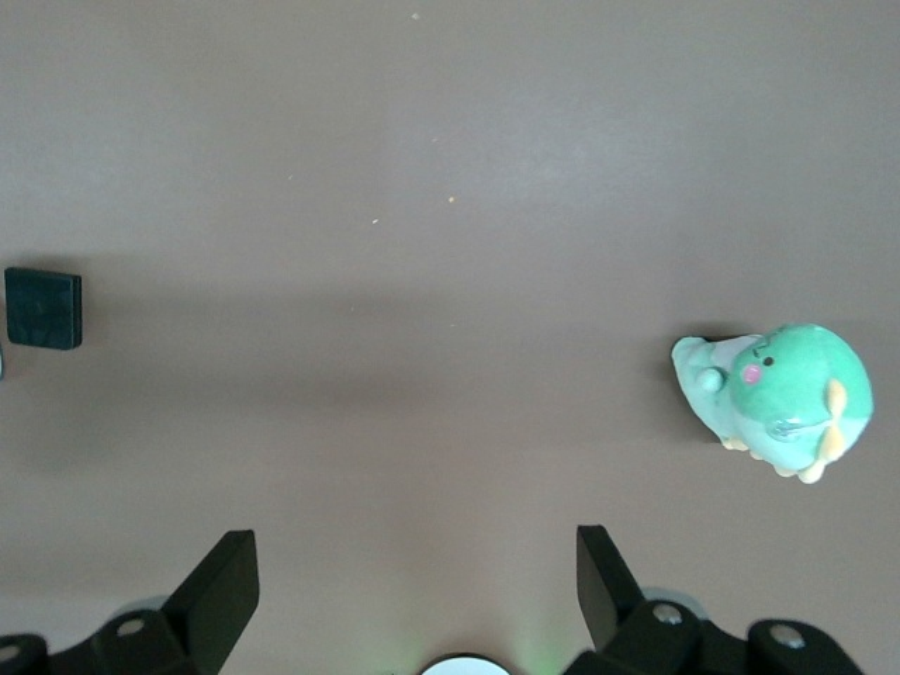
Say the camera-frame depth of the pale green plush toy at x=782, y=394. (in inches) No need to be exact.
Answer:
17
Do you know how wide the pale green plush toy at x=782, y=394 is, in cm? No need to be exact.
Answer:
15
